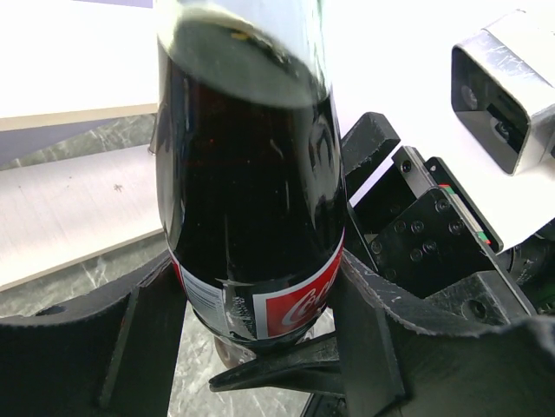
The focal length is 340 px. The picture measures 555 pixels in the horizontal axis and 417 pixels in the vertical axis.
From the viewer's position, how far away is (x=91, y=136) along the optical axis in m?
0.747

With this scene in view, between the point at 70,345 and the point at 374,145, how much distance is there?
14.0 cm

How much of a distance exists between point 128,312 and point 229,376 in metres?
0.079

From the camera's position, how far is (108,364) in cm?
7.4

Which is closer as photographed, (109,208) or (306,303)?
(306,303)

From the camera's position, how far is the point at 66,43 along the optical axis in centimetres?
36.7

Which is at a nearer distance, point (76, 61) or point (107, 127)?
point (76, 61)

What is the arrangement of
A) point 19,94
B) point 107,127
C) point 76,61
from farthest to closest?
point 107,127 > point 76,61 > point 19,94

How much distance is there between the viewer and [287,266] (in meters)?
0.086

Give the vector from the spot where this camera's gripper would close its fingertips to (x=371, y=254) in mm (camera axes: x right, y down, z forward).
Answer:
(55, 5, 26)

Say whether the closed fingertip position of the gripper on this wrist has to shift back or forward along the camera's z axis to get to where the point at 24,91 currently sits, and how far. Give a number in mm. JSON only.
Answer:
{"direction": "forward", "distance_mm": 156}

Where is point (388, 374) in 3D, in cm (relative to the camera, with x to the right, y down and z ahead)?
(2.4, 3.5, 7.3)

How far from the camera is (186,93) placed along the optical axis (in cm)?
6.5

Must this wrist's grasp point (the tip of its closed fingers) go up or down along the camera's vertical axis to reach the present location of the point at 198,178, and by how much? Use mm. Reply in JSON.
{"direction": "up", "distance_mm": 25}

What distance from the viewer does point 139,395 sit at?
0.091m

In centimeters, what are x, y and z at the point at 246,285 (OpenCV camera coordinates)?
(-0.8, 1.9, 8.7)

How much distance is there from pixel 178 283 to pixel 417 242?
0.104 meters

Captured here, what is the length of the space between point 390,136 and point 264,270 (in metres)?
0.104

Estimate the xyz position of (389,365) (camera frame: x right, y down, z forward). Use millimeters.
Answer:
(24, 33, 72)

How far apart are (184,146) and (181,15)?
0.079 ft

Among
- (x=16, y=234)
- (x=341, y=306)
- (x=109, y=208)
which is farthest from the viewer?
(x=109, y=208)

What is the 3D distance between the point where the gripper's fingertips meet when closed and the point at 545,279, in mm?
197

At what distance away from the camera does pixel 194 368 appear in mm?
549

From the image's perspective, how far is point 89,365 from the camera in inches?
2.64

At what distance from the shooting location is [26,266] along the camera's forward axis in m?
0.479

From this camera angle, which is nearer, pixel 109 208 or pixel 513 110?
pixel 513 110

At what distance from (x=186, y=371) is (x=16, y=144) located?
0.521 m
